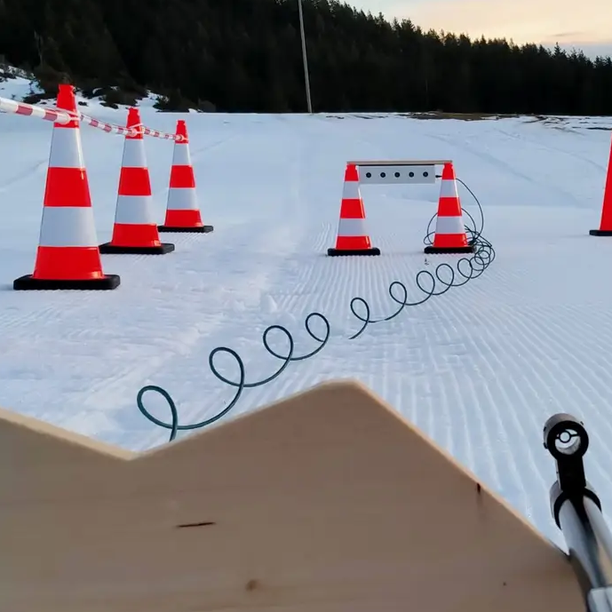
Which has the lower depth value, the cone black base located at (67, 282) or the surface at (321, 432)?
The surface at (321, 432), by the look of it.
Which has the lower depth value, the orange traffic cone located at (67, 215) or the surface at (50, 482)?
The surface at (50, 482), by the look of it.
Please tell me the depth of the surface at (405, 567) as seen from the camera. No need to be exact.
It's 130 cm away.
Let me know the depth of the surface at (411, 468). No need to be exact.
It's about 130 cm away.
